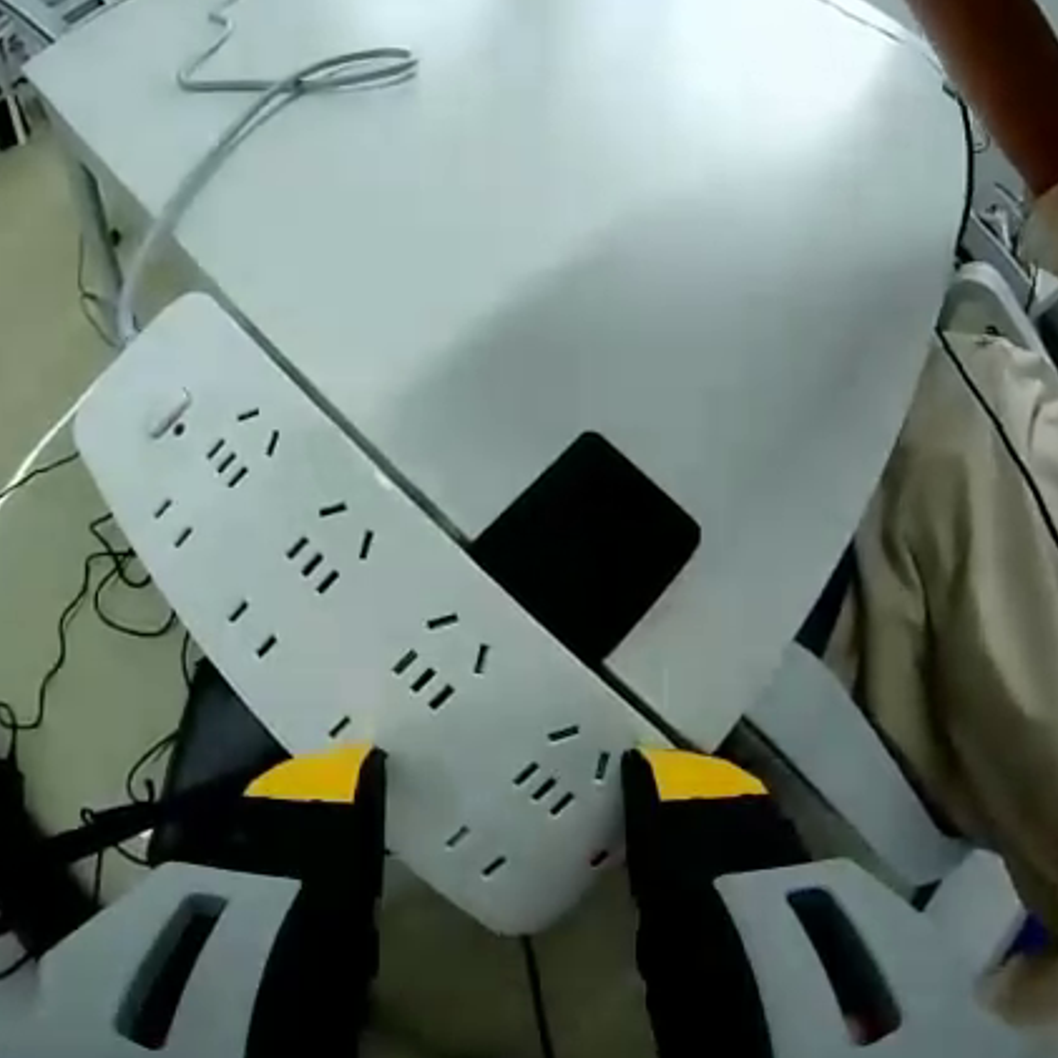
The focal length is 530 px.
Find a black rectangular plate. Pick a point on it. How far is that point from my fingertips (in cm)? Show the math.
Where the fingertips would meet: pixel (483, 713), depth: about 12.4 cm
Black rectangular plate: pixel (591, 539), depth: about 15.4 cm
Ahead = object depth - fingertip depth = 15.4 - 12.4 = 3.0 cm
Right of the fingertips: about 3.1 cm
Down from the fingertips: about -4.2 cm
Straight-line distance = sqrt(ahead^2 + right^2 + down^2) = sqrt(3.0^2 + 3.1^2 + (-4.2)^2) = 6.0 cm
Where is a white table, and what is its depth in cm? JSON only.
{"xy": [662, 207], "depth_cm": 20.4}
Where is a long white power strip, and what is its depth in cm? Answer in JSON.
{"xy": [335, 596], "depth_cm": 13.4}
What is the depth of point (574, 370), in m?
0.172
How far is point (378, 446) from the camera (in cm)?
16.0
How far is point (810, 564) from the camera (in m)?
0.158
